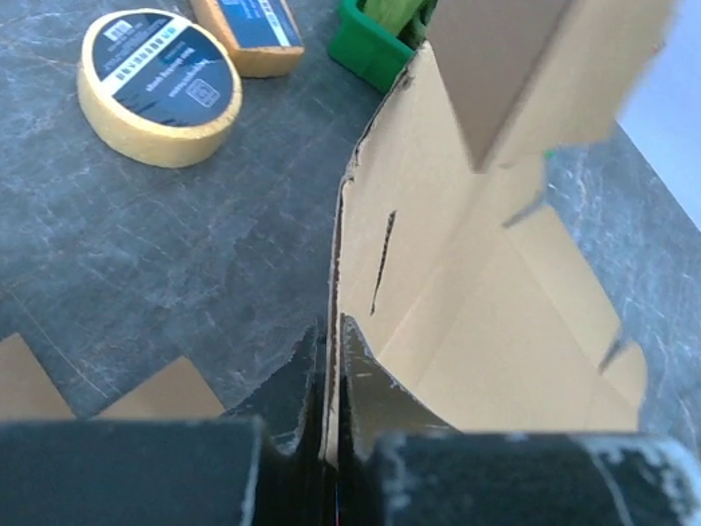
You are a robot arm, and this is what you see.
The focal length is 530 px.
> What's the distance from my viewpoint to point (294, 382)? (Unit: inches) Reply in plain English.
The estimated depth of point (294, 382) from the camera is 4 in.
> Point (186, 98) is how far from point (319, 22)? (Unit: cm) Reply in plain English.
A string stretched from point (319, 22) to point (186, 98) would measure 21 cm.
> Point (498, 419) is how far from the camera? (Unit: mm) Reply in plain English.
Relative to the camera, point (498, 419) sits at a depth of 421 mm.
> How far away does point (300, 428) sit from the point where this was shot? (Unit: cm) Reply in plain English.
The estimated depth of point (300, 428) from the camera is 7 cm.
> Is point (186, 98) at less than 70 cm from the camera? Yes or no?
yes
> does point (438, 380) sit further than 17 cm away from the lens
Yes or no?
yes
